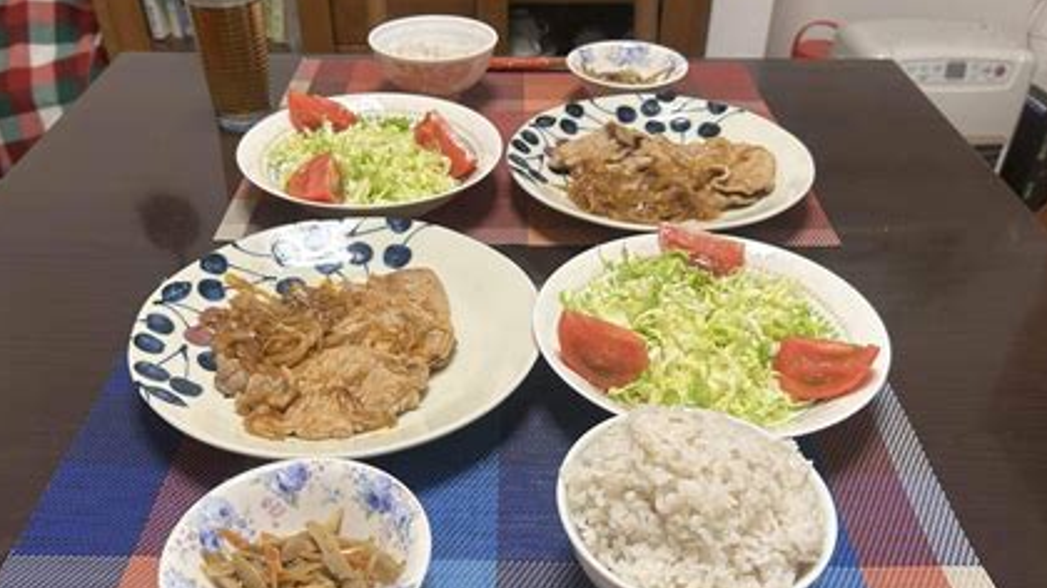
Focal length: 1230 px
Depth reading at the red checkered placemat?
31.5 inches
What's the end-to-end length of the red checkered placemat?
14.5 inches
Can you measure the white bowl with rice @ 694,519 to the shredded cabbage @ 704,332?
7.1 inches
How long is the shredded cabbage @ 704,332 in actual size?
5.6 inches
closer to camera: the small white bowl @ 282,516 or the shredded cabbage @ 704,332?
the small white bowl
